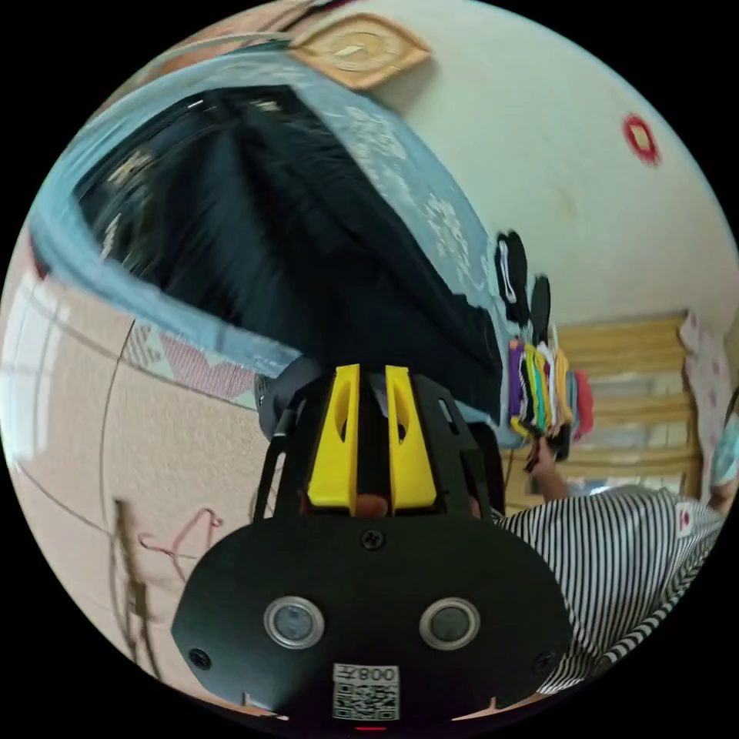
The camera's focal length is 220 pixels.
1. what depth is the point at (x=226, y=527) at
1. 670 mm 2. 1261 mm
1.
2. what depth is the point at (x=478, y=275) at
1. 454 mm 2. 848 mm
2.
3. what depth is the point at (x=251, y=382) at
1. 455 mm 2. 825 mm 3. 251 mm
2.
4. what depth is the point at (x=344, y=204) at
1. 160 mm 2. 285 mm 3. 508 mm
2.
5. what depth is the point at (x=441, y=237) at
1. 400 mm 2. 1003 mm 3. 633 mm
3.
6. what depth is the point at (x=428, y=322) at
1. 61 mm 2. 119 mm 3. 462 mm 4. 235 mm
3.
